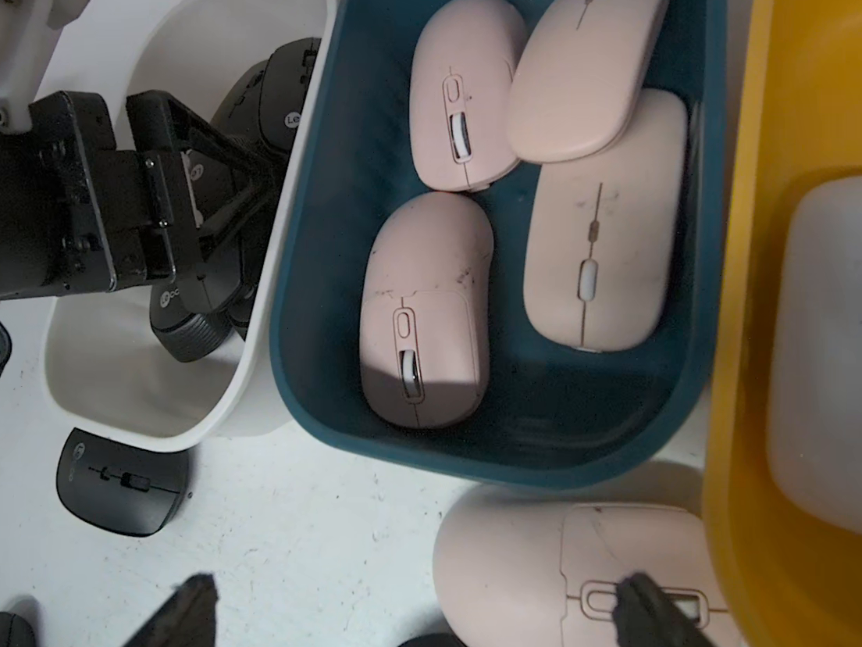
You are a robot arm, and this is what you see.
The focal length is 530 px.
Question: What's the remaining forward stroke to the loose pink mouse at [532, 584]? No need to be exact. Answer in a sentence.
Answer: Only counting the approach direction, the loose pink mouse at [532, 584] is forward of the fingertip plane by 6 cm.

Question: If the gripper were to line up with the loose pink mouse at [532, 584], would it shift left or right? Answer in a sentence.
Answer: To grasp the loose pink mouse at [532, 584], the jaws have to slide right.

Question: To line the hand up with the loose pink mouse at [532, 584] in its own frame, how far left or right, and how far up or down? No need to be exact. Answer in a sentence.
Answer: The in-plane displacement from the gripper axis to the loose pink mouse at [532, 584] amounts to 4 cm right and 7 cm down.

